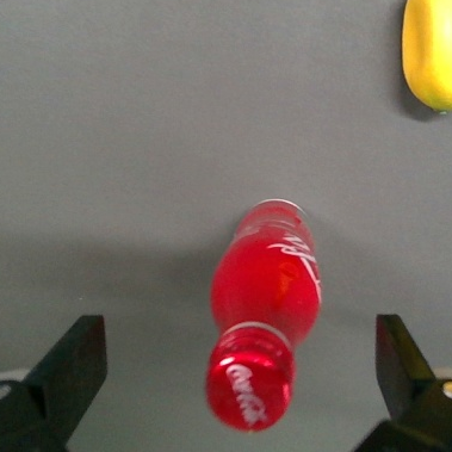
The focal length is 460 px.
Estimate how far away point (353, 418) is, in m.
0.34
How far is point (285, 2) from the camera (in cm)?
30.6
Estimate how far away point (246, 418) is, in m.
0.14
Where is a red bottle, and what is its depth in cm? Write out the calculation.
Location: (265, 288)
Opposite edges: (212, 312), (315, 317)
Span in pixels = sqrt((315 - 212)^2 + (317 - 312)^2) = 103 px
True span: about 4.2 cm
Distance = focal length * true span / span in pixels = 460 * 4.2 / 103 = 18.8 cm
